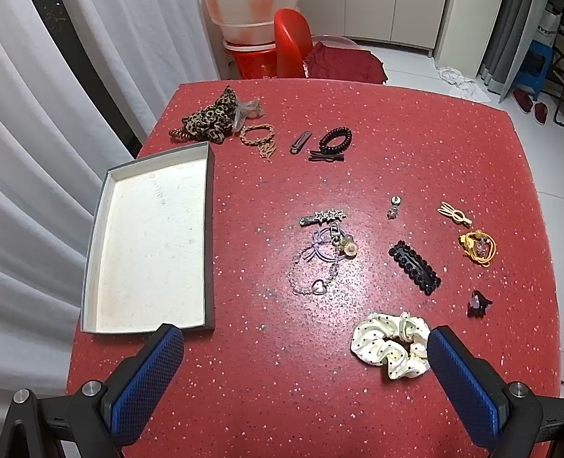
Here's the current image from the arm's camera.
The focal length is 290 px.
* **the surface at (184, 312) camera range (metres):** 0.362
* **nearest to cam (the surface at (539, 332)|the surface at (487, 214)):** surface at (539, 332)
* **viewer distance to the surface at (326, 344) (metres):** 0.326
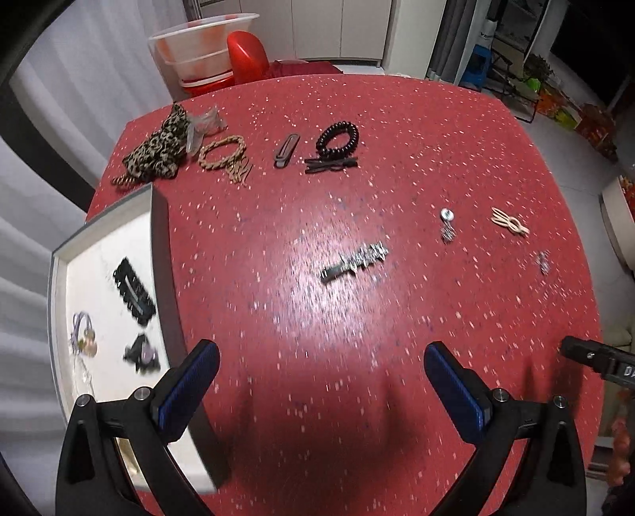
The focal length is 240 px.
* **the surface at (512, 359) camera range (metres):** 0.178
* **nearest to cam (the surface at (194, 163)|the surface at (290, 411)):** surface at (290, 411)
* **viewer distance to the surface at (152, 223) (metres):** 0.185
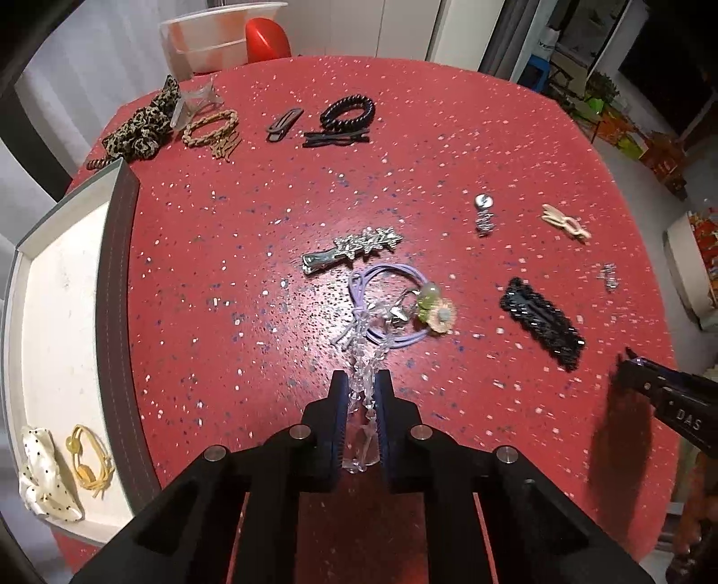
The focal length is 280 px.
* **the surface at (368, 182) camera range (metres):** 0.189
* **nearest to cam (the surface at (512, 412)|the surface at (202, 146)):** surface at (512, 412)
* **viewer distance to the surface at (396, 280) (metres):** 0.166
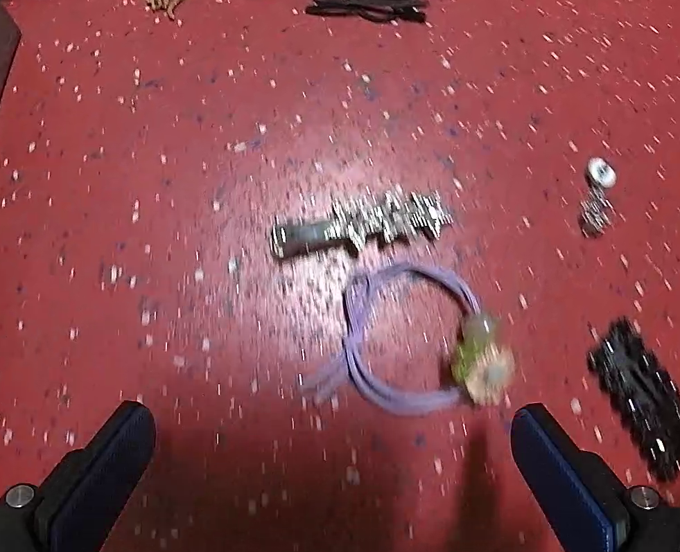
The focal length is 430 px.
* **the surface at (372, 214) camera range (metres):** 0.142
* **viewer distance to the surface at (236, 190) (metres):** 0.148
